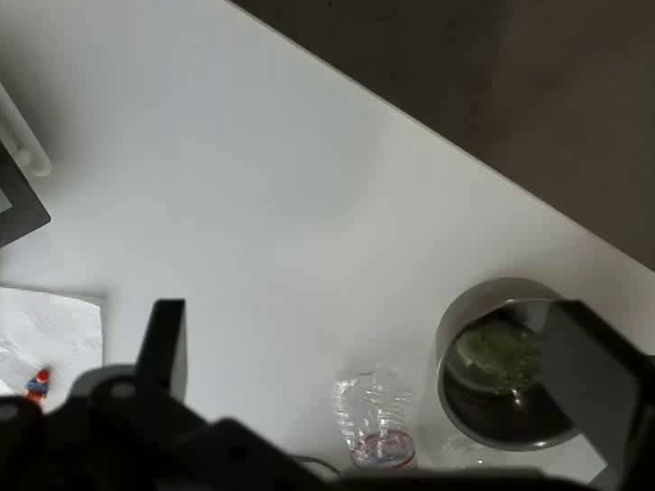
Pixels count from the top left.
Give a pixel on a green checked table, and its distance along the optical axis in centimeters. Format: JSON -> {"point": null, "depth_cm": null}
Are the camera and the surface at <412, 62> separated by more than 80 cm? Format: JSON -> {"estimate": true}
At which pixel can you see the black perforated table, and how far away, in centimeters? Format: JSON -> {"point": null, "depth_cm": null}
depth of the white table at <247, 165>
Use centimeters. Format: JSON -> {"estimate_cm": 61.0}
